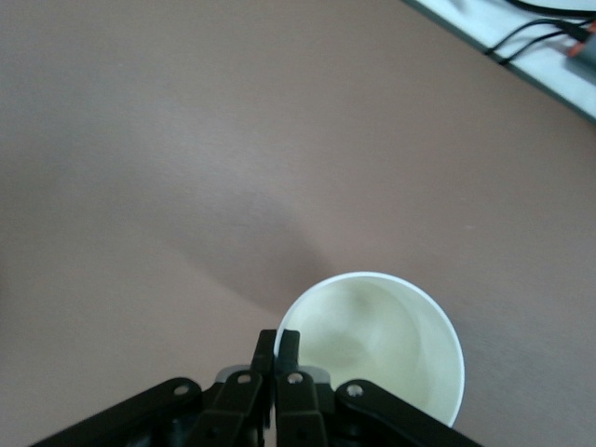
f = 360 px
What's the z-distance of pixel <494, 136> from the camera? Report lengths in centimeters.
27.0 cm

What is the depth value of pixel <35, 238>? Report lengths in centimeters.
28.7 cm

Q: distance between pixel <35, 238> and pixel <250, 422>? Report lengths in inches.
10.8 in

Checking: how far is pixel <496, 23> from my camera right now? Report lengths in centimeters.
27.5 cm

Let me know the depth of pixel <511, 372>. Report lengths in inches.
10.4 in

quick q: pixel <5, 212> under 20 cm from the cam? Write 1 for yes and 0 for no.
0

